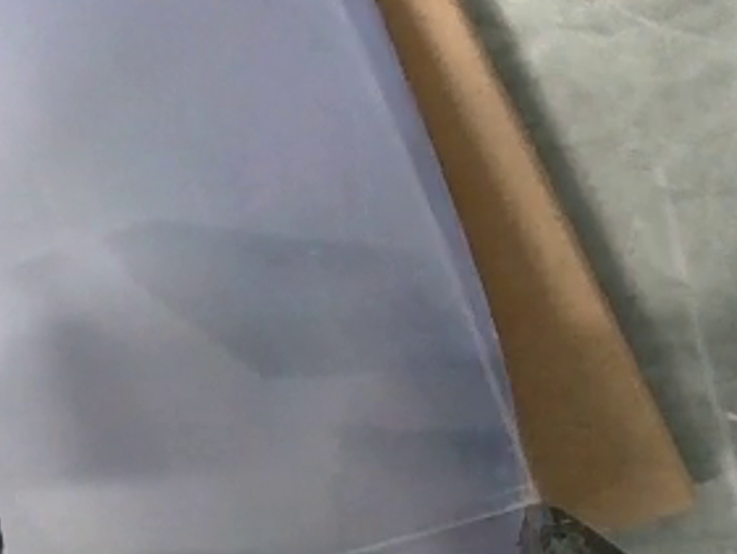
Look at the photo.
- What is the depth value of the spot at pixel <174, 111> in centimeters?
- 20.0 cm
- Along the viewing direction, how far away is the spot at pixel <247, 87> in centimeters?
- 19.0 cm
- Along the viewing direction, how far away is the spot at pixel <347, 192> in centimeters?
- 18.4 cm
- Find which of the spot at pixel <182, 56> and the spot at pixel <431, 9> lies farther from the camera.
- the spot at pixel <182, 56>
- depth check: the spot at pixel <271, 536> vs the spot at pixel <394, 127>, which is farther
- the spot at pixel <271, 536>
